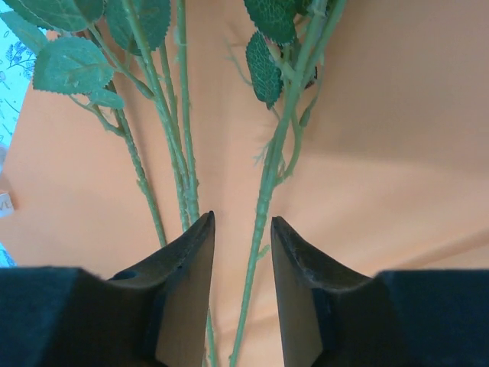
Camera's-eye view: which sideways move, left or right, would carry the gripper clear of the green leaf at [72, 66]?
Right.
Swiping the green leaf away from the gripper: left or right, from the camera's view?
Left.
